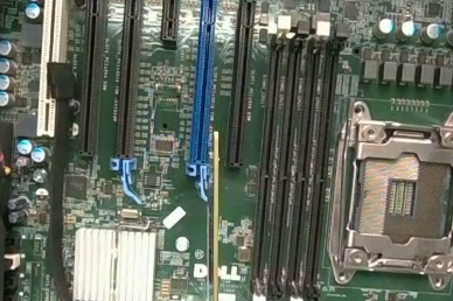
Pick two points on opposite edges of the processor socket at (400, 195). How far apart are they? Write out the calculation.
Physical span ≈ 8.2 cm
Opposite edges: (394, 272), (406, 125)
Apparent span = sqrt((406 - 394)^2 + (272 - 125)^2) = 147 px
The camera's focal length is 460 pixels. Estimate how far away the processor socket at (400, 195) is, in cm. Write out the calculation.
Depth = focal length * physical span / apparent span = 460 * 8.2 / 147 = 25.7 cm
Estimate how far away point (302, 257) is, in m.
0.261
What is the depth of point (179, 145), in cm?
25.8
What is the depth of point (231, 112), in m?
0.250
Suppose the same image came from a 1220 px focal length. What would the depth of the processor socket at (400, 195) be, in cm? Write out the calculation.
Depth = focal length * physical span / apparent span = 1220 * 8.2 / 147 = 68.1 cm
